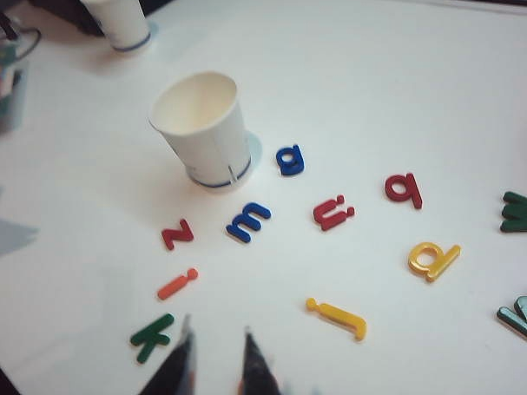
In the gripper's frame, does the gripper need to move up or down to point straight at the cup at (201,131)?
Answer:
down
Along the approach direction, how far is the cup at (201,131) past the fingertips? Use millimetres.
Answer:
193
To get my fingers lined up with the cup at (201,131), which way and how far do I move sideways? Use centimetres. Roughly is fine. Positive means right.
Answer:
-3
